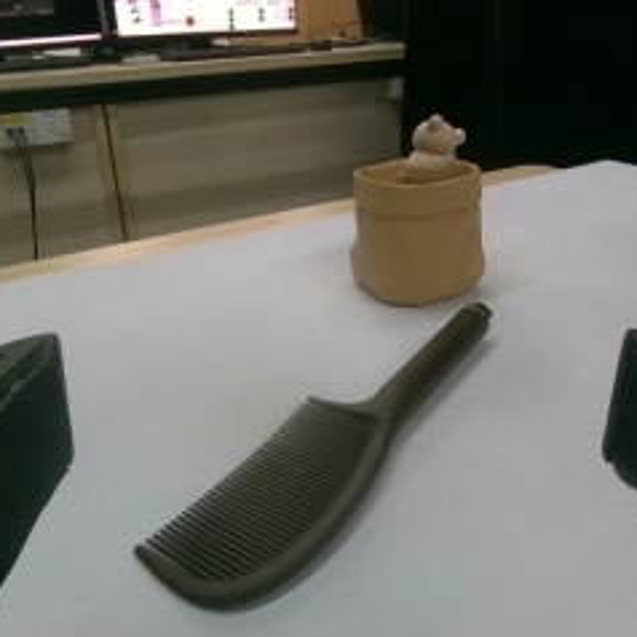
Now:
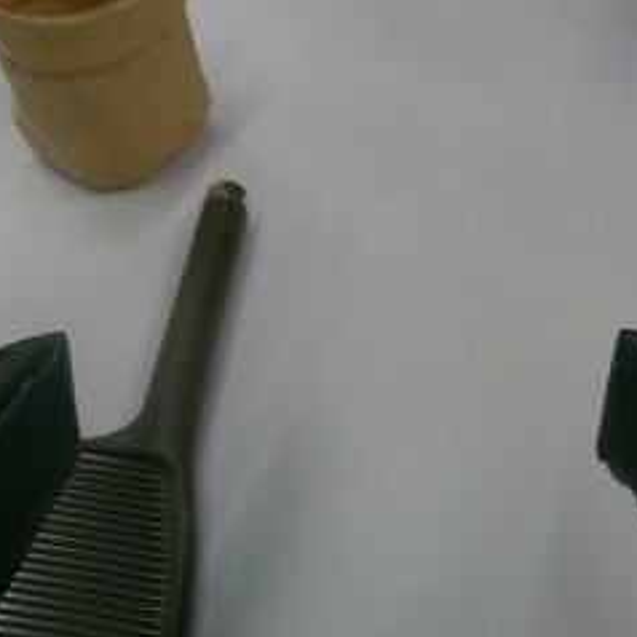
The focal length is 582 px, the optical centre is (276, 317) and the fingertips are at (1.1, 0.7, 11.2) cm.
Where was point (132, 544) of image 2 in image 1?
[334, 464]
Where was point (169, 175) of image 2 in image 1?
[441, 306]
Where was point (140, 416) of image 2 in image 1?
[372, 398]
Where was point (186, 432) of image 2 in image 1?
[399, 412]
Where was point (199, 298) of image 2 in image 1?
[436, 353]
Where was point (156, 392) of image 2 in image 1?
[387, 388]
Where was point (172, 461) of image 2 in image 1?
[383, 423]
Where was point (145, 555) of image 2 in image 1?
[340, 471]
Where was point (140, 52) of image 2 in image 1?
[442, 214]
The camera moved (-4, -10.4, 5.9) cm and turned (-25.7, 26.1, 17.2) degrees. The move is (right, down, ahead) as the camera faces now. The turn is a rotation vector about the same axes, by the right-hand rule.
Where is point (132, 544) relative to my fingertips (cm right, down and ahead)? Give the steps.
Same point in image 1: (334, 464)
Lens distortion: small
Without the rotation = (334, 464) rotated by (25.7, -26.1, -17.2) degrees = (62, 216)
Parallax in y = 216 − 544 = -328 px
Pixels from centre = 216 − 317 = -101 px
Depth = (focal length × move down − pixels from centre × move ahead) / parallax = (582 × (-10.4) − (-101) × 5.9) / (-328) = (-6052.8 − (-595.9)) / (-328) = -5456.9 / (-328) = 16.6 cm
Right of the camera = (x − centre x) × depth / focal length = (132 − 276) × 16.6 / 582 = -4.1 cm
Down from the camera = (y − centre y) × depth / focal length = (544 − 317) × 16.6 / 582 = 6.5 cm
Offset = (right, down, depth) − fingertips = (-4.1, 6.5, 16.6) − (1.1, 0.7, 11.2) = (-5.2, 5.8, 5.4) cm
Between the fingers? no
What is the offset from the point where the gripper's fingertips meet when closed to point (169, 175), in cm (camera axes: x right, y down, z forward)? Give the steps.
Same point in image 1: (441, 306)
Lens distortion: small
Without the rotation = (441, 306) rotated by (25.7, -26.1, -17.2) degrees = (118, 12)
Parallax in y = 12 − 175 = -163 px
Pixels from centre = 12 − 317 = -305 px
Depth = (focal length × move down − pixels from centre × move ahead) / parallax = (582 × (-10.4) − (-305) × 5.9) / (-163) = (-6052.8 − (-1799.5)) / (-163) = -4253.3 / (-163) = 26.1 cm
Right of the camera = (x − centre x) × depth / focal length = (169 − 276) × 26.1 / 582 = -4.8 cm
Down from the camera = (y − centre y) × depth / focal length = (175 − 317) × 26.1 / 582 = -6.4 cm
Offset = (right, down, depth) − fingertips = (-4.8, -6.4, 26.1) − (1.1, 0.7, 11.2) = (-5.9, -7.1, 14.9) cm
Between the fingers? no
